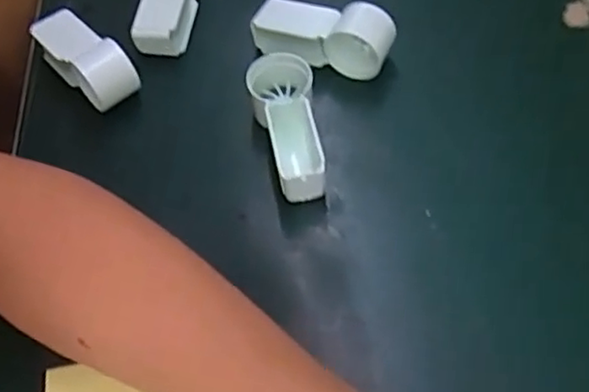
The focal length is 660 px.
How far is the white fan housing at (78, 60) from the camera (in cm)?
46.2
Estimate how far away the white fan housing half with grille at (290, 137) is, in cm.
41.3
